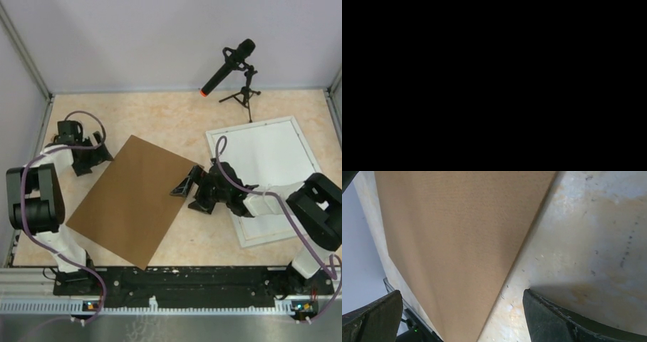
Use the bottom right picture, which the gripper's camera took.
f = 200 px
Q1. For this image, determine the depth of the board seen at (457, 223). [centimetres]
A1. 18.7

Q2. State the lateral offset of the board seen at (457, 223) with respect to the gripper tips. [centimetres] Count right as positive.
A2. -0.6

